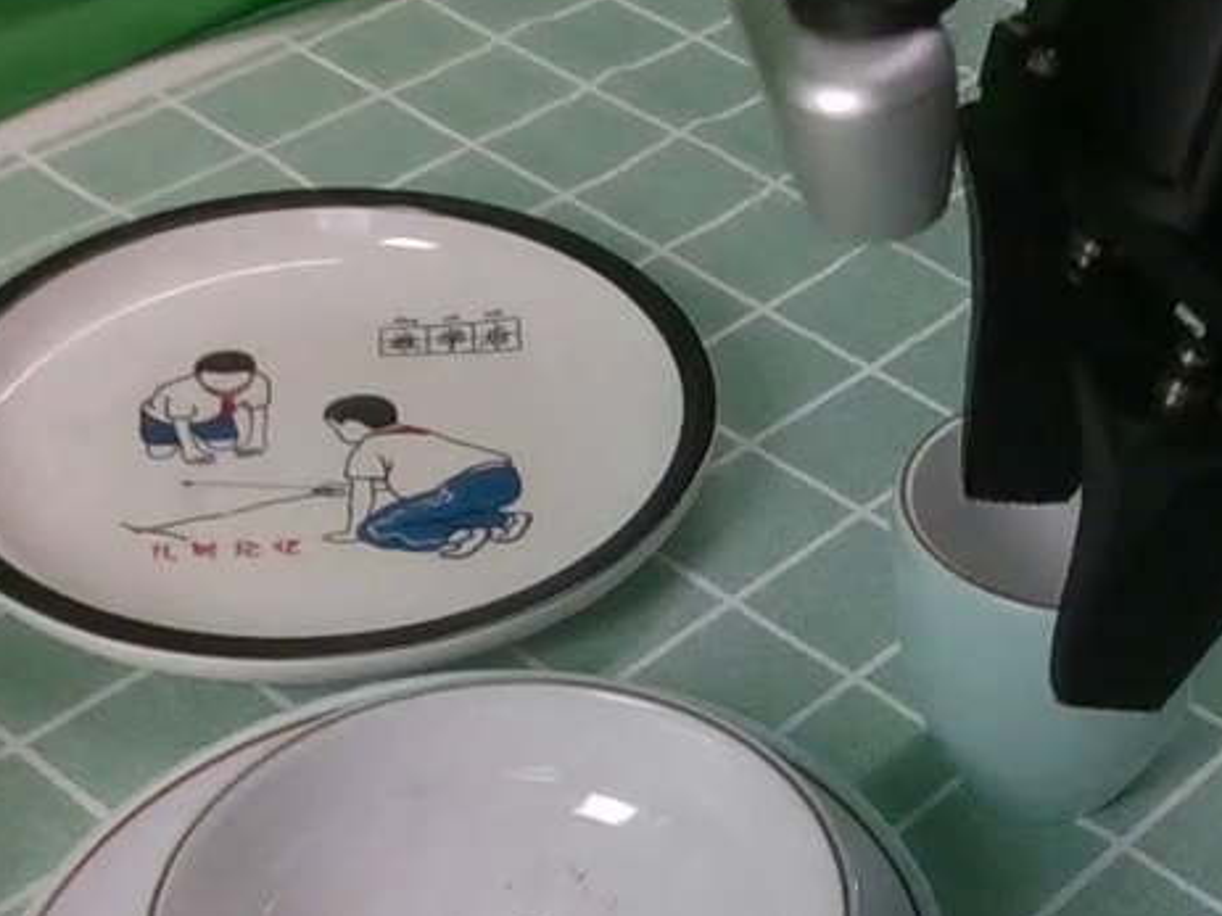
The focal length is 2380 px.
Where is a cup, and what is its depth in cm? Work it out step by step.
Position in the image: (1043, 751)
Endpoints: (909, 457), (1106, 800)
Size in the image = √((1106 - 909)² + (800 - 457)²) = 396 px
Real size ≈ 8.9 cm
Distance from the camera = focal length · real size / size in the image = 2380 · 8.9 / 396 = 53.5 cm
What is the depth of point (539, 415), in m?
0.609
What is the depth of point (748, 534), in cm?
59.3
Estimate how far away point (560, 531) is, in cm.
57.6
